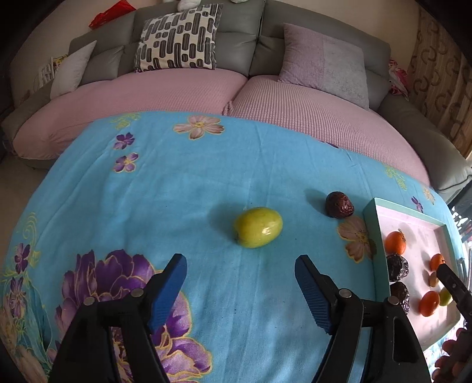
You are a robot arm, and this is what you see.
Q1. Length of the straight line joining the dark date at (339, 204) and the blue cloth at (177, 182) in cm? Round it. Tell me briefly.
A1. approx 20 centimeters

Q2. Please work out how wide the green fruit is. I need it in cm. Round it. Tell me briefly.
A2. My estimate is 5 centimeters.

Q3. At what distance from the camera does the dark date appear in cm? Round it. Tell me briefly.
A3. The camera is 20 centimeters from the dark date.

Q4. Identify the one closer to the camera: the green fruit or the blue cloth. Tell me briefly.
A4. Should be the green fruit.

